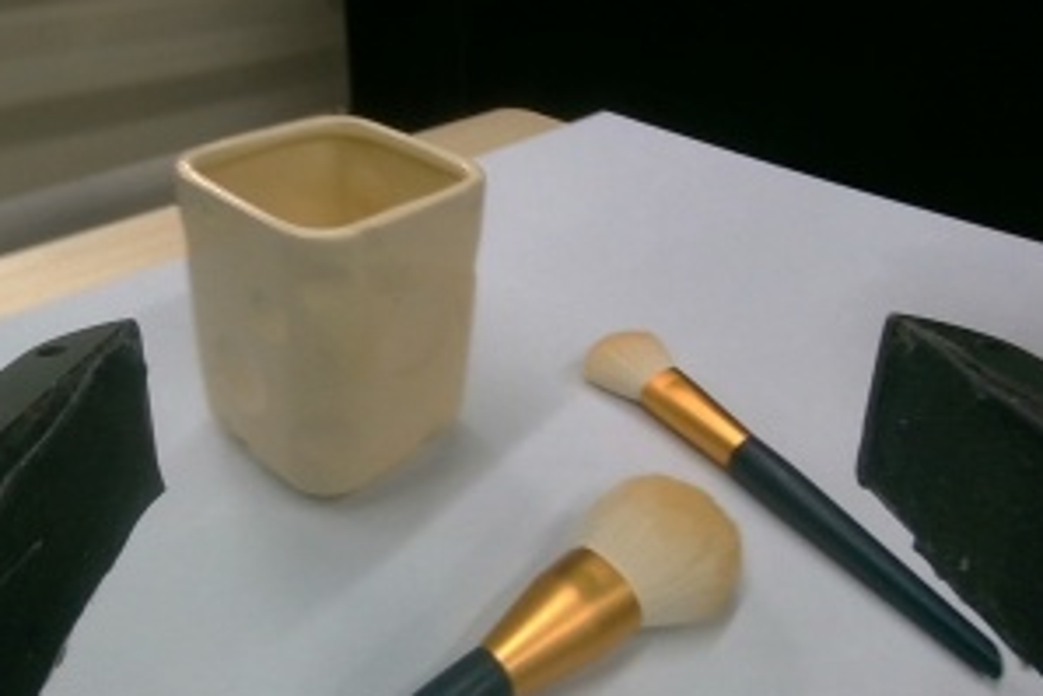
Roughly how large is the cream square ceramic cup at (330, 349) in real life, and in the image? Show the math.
Real size: about 13.8 cm
Opposite edges: (330, 117), (330, 494)
Size in the image = 494 - 117 = 377 px
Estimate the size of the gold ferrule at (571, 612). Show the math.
Real size: about 4.3 cm
Opposite edges: (501, 660), (624, 578)
Size in the image = sqrt((624 - 501)^2 + (660 - 578)^2) = 148 px
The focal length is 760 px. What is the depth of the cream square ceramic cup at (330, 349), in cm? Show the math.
Depth = focal length * real size / size in the image = 760 * 13.8 / 377 = 27.8 cm
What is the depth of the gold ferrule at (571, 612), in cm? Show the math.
Depth = focal length * real size / size in the image = 760 * 4.3 / 148 = 22.1 cm
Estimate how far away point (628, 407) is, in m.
0.32
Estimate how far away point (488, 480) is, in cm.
28.3
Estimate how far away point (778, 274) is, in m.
0.43
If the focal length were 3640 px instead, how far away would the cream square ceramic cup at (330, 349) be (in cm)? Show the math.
Depth = focal length * real size / size in the image = 3640 * 13.8 / 377 = 133.2 cm
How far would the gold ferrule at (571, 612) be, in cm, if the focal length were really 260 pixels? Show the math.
Depth = focal length * real size / size in the image = 260 * 4.3 / 148 = 7.6 cm
